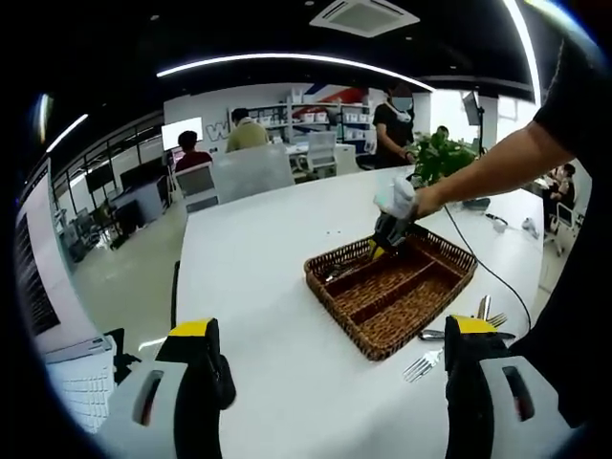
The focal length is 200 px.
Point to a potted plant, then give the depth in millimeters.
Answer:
(443, 153), 689 millimeters

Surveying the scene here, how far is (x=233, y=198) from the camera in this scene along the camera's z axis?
3.461 ft

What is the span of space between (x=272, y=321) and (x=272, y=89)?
492.9 cm

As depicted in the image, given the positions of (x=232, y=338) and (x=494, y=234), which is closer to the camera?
(x=232, y=338)

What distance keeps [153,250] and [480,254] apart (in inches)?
123.42

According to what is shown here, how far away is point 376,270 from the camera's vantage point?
0.44 metres

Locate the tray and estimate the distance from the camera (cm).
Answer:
(422, 296), 37.1 cm

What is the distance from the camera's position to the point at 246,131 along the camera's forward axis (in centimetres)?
190.9

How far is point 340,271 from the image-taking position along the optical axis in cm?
45.3

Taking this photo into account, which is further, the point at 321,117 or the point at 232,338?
the point at 321,117

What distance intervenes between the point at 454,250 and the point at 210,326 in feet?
1.75

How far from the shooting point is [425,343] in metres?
0.28

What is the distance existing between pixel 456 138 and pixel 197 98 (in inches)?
241.03

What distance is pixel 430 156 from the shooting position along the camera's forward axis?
733 millimetres

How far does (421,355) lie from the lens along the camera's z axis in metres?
0.26

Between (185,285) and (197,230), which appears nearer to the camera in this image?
(185,285)

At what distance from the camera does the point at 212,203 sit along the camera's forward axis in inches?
69.25

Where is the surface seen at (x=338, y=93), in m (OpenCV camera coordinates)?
(0.376, -3.657, 4.239)

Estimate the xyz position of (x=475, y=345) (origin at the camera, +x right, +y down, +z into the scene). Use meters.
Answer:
(0.067, 0.049, 0.060)
